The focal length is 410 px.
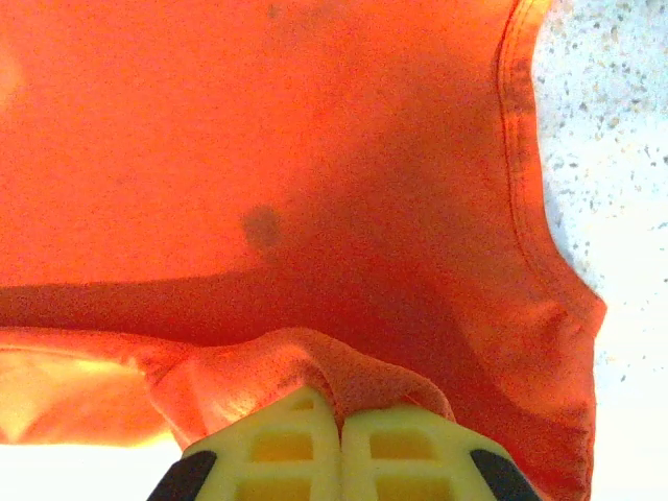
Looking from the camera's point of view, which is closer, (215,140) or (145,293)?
(215,140)

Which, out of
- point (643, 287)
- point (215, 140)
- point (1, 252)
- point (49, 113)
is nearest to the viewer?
point (643, 287)

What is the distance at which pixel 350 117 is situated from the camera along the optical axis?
19.6cm

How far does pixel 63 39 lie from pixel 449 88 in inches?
8.49

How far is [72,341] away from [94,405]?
1.69 inches

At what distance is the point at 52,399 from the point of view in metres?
0.250

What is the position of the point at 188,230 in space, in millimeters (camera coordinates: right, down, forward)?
(-81, -14, 226)

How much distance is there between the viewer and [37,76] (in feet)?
0.776

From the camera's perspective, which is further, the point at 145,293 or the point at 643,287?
the point at 145,293

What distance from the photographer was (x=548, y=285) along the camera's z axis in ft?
0.589

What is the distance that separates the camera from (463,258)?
19.0cm

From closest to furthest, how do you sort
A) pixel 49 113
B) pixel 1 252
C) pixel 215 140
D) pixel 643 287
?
1. pixel 643 287
2. pixel 215 140
3. pixel 49 113
4. pixel 1 252

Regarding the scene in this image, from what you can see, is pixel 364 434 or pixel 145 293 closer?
pixel 364 434

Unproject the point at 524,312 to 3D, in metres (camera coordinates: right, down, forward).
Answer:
(0.086, 0.026, 0.185)

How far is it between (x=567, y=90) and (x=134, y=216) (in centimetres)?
22.9

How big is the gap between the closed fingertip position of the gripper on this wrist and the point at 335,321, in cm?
11.9

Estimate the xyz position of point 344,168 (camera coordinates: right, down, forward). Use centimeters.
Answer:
(0.5, -4.2, 20.0)

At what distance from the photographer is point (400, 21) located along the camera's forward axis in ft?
0.607

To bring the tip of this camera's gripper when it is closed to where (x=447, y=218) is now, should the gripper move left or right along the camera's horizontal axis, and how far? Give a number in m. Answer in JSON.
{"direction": "right", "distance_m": 0.051}

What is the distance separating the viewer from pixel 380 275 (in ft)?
0.665

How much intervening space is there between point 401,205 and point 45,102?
0.216m

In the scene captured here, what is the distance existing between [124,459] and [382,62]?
27.2 centimetres

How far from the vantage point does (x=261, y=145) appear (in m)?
0.209

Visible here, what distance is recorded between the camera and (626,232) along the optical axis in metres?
0.177

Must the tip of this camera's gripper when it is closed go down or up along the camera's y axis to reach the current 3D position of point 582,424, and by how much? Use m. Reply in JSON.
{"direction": "down", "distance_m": 0.041}

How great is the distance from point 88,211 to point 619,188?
278 millimetres

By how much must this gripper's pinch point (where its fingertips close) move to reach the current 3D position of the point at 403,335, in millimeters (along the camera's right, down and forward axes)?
(32, 6, 110)
